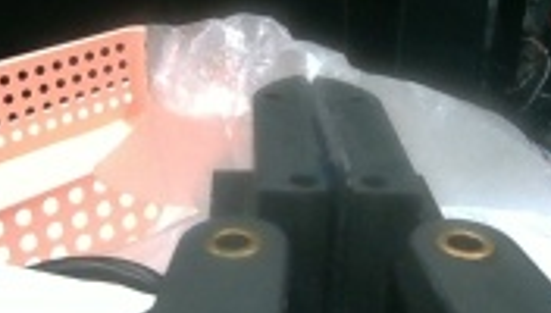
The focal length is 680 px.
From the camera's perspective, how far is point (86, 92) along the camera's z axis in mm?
572

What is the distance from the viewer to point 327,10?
63.60 inches

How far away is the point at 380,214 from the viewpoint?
0.082m

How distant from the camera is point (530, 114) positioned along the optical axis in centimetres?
199.0

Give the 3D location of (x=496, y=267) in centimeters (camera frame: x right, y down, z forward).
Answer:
(2.3, 1.1, 7.2)

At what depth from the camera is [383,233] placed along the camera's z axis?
0.271ft

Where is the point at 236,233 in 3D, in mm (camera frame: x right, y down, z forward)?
(-4, 8, 77)

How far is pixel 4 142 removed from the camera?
0.532 metres

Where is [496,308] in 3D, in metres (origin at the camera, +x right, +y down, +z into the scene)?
(0.021, 0.014, 0.066)

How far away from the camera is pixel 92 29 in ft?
4.662

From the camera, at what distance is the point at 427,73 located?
5.387 feet

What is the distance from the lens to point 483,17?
5.625ft
